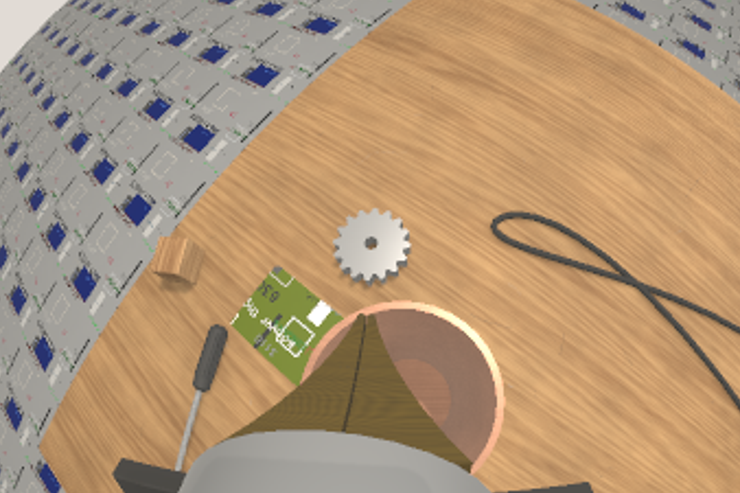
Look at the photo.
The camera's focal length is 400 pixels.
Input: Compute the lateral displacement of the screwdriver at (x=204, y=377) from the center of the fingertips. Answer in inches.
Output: Something like 4.6in left.
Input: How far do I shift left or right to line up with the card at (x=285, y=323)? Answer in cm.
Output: Estimate: 6.3cm left.
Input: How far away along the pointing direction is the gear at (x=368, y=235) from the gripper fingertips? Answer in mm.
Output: Close to 122mm.
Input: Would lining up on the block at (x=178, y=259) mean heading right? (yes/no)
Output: No.
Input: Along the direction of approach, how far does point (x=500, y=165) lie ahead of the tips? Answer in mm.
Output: 166mm ahead.
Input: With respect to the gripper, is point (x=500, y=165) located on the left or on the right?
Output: From what I can see, right.
